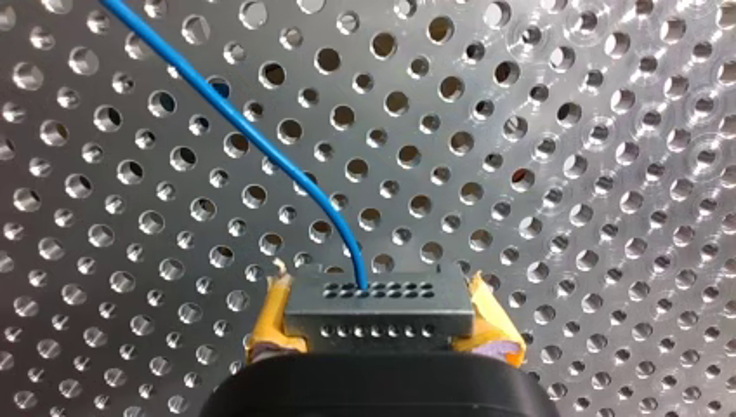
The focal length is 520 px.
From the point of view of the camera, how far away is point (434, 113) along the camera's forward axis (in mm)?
190

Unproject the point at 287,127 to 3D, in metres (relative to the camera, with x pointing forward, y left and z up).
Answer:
(0.195, 0.031, 0.036)

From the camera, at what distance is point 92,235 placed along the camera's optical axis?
20.0cm

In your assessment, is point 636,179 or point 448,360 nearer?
point 448,360

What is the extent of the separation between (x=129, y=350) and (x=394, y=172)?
0.436 ft

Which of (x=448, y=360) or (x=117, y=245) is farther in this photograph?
(x=117, y=245)

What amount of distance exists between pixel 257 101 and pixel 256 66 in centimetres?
1.2

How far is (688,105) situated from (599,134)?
0.033 meters

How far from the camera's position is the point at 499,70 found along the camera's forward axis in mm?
194

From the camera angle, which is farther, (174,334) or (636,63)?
(174,334)

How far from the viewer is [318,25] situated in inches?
7.03

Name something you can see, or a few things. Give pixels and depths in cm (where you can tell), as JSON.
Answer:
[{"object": "grey connector", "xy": [379, 304], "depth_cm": 12.2}, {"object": "blue cable", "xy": [261, 145]}]

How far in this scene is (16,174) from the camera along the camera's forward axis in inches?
7.49

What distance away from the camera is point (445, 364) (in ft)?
0.284

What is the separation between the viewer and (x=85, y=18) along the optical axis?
17.4 cm

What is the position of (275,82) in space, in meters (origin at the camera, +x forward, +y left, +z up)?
(0.188, 0.034, 0.051)

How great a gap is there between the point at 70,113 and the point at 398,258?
0.130 m

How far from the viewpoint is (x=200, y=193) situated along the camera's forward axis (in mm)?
196
